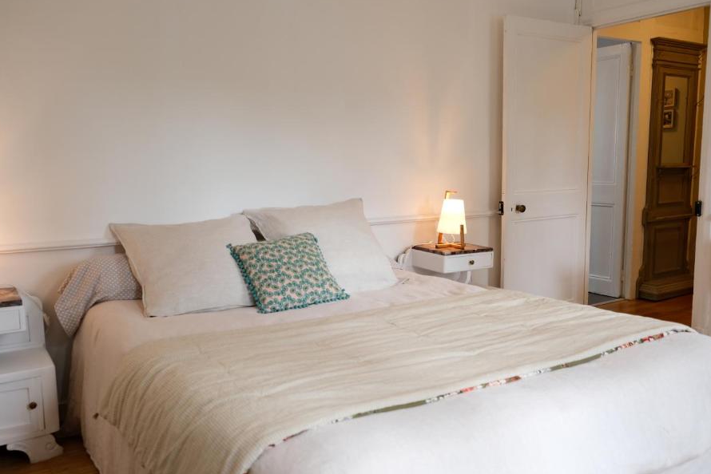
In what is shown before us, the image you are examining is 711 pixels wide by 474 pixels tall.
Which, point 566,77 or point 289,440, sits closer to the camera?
point 289,440

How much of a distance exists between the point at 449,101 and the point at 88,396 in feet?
9.26

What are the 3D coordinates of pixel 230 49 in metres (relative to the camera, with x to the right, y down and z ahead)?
(-0.66, -0.99, 3.40)

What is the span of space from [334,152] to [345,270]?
94cm

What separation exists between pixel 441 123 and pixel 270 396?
291 cm

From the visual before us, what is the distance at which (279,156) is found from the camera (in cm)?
359

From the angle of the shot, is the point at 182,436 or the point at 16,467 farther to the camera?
the point at 16,467

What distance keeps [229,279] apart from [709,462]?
196 centimetres

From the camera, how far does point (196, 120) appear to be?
3.33m

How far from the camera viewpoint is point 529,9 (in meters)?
4.51

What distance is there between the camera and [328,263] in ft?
10.2

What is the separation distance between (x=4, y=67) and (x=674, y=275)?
5452 mm

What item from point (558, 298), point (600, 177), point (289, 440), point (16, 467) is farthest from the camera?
point (600, 177)

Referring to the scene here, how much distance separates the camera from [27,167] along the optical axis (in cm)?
295

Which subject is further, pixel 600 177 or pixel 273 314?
pixel 600 177

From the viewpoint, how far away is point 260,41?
11.4ft

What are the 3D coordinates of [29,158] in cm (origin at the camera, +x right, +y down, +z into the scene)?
(-150, -36, 295)

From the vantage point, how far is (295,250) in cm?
294

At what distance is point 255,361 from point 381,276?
1.34 metres

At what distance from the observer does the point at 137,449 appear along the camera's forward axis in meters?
1.93

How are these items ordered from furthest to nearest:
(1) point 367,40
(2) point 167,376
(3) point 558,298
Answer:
1. (3) point 558,298
2. (1) point 367,40
3. (2) point 167,376

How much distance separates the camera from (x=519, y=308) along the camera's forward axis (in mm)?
2658

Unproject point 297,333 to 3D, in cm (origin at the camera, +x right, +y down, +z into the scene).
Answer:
(-21, 35, 231)
